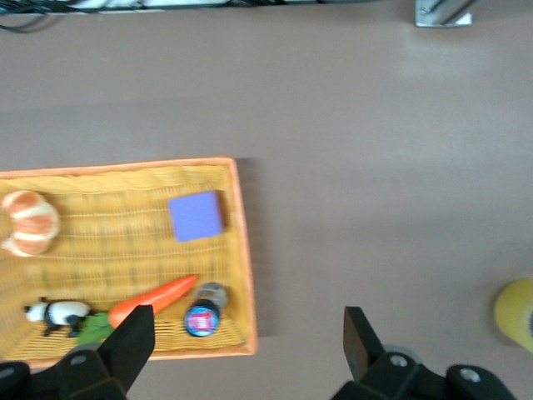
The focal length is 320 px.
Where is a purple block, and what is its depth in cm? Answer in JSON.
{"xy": [196, 215], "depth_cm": 43.6}
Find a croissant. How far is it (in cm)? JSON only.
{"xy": [28, 224], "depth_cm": 45.1}
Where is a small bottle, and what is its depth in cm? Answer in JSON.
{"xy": [203, 313], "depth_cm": 42.6}
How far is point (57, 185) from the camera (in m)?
0.468
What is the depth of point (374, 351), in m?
0.114
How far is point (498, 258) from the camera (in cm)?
51.7
